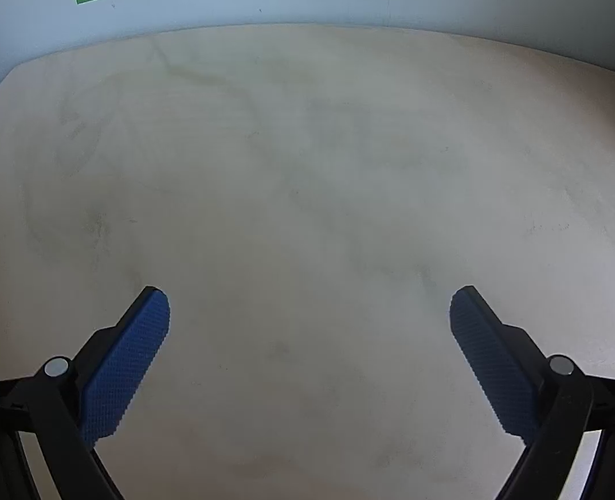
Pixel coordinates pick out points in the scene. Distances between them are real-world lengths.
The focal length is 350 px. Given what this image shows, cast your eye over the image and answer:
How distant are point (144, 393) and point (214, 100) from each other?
0.332 m

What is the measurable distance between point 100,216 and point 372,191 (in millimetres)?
270

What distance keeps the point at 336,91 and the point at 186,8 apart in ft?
0.913

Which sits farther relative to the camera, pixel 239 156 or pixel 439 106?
pixel 439 106

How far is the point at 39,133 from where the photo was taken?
0.374 meters

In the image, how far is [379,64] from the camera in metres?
0.430

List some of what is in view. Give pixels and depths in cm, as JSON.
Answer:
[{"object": "table", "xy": [308, 161], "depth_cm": 34.4}]

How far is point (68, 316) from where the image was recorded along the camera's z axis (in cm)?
25.7

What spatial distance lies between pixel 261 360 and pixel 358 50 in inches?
16.99

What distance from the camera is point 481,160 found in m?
0.347

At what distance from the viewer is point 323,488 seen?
0.206 m

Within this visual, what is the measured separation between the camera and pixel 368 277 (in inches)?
11.22

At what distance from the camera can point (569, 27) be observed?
0.409m

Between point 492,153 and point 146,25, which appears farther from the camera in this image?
point 146,25

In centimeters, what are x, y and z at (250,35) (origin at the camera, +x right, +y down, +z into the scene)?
(-9.0, -32.7, 46.7)

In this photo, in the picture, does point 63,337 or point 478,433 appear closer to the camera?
point 478,433

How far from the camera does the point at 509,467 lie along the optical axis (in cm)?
20.4

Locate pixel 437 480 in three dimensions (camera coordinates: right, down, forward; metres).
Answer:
(0.092, 0.172, 0.205)
